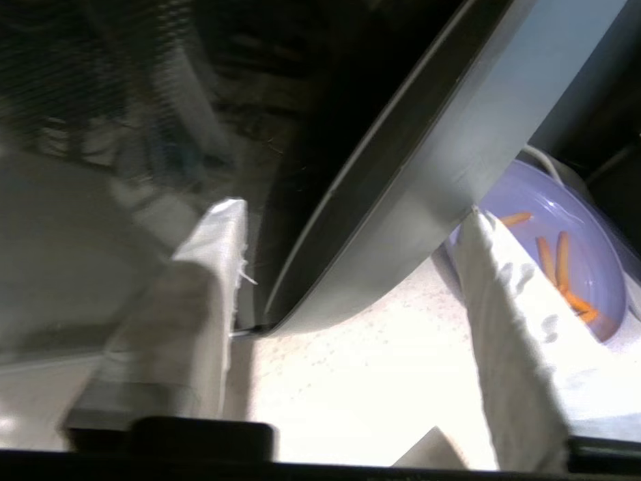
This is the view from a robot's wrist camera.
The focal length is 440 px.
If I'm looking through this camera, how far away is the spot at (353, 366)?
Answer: roughly 311 mm
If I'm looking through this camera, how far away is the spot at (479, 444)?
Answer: roughly 311 mm
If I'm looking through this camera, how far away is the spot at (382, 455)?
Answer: roughly 283 mm
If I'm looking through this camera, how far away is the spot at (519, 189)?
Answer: roughly 454 mm
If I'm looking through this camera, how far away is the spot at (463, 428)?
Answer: roughly 314 mm
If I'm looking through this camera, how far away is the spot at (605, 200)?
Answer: roughly 463 mm
